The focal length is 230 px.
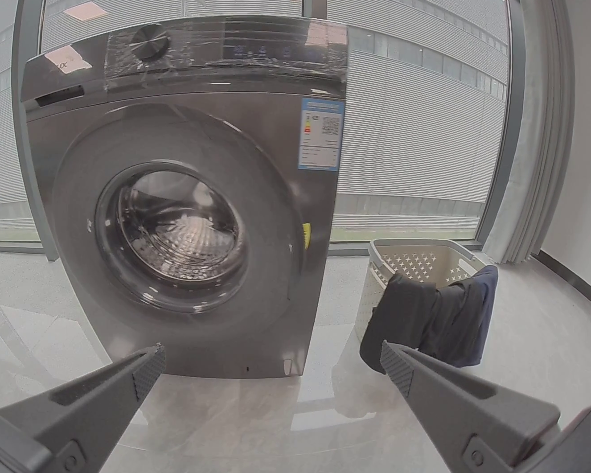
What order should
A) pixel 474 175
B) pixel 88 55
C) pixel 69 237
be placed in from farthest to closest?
pixel 474 175 > pixel 69 237 > pixel 88 55

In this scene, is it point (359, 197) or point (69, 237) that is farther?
point (359, 197)

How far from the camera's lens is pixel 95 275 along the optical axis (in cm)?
36.4

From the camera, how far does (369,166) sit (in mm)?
1217

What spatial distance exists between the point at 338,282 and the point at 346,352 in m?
0.403

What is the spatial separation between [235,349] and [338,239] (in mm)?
975

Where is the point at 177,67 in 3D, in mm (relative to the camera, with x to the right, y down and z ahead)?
(-161, -240, 254)

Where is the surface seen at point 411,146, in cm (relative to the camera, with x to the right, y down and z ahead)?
(66.7, -50.6, 120.8)

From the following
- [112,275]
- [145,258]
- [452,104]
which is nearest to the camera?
[112,275]

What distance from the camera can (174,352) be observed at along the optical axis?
518mm

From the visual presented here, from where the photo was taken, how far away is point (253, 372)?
589mm

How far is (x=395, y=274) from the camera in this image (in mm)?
551

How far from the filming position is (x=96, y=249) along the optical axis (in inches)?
13.81

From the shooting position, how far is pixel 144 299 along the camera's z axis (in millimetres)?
433

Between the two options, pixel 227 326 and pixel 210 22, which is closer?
pixel 210 22

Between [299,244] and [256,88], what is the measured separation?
25.1 cm

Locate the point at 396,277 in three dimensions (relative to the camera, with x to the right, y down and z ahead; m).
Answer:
(0.247, 0.099, 0.544)

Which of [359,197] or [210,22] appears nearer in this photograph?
[210,22]

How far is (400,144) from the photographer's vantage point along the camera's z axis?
119.3 cm

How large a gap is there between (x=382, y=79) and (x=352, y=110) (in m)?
0.239

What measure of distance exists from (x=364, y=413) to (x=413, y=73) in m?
1.504

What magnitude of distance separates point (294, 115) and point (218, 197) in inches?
6.99

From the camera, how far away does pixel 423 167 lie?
50.37 inches
